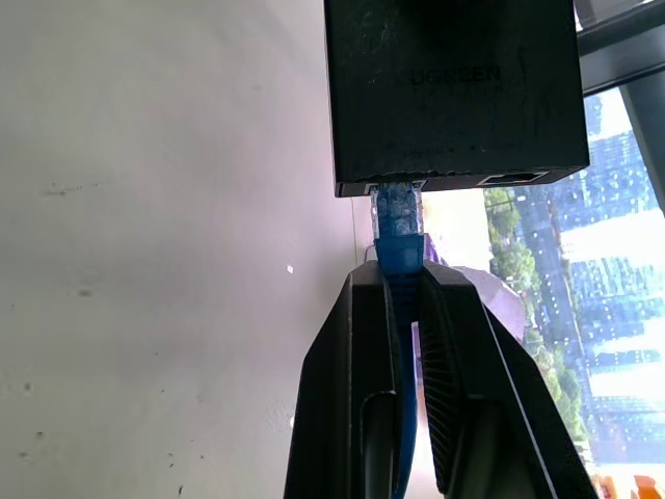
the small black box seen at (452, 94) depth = 0.08 m
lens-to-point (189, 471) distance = 0.16 m
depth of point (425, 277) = 0.09 m
